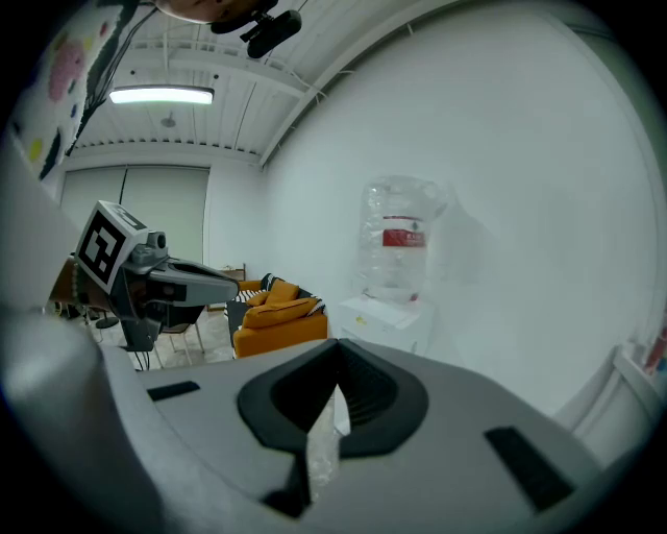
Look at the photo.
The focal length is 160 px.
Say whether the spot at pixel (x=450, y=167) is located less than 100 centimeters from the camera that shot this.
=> yes
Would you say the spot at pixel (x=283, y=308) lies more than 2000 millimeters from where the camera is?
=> no
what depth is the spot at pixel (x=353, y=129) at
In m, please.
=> 0.917 meters, roughly.
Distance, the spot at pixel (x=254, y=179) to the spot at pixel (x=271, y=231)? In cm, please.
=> approx 130.3 centimeters
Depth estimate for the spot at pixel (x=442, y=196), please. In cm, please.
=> 55.7 centimeters or so.
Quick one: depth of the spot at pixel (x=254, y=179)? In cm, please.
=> Depth: 260.4 centimeters.
